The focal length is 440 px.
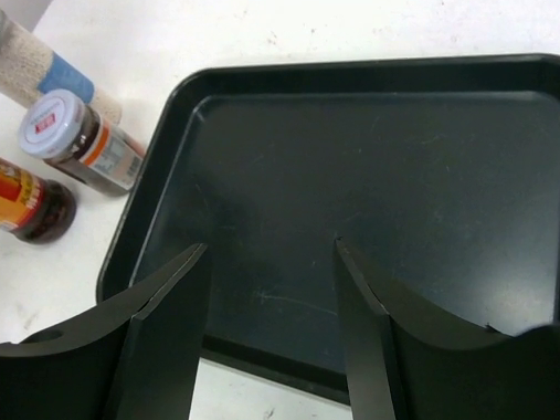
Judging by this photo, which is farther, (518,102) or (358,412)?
(518,102)

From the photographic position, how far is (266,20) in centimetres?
43.1

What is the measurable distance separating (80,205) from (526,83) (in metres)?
0.410

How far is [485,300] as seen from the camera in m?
0.261

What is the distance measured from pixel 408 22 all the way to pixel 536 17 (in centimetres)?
9.6

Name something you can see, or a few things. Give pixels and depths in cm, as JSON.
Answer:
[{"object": "tray", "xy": [428, 169], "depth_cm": 30.6}]

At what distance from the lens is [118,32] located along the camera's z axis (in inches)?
20.98

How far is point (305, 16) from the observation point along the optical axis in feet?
1.350

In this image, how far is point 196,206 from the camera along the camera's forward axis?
1.244ft

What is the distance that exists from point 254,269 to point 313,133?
0.394ft

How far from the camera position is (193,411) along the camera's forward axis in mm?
312

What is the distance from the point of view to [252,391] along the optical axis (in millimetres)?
300

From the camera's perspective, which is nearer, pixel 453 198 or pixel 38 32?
pixel 453 198

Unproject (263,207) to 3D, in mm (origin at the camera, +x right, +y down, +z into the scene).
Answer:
(-13, -2, 351)

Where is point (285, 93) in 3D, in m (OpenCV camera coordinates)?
(0.005, -0.103, 0.381)

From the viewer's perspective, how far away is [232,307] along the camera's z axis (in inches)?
12.94

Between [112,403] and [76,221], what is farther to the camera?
[76,221]

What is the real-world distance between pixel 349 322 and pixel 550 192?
0.724 feet
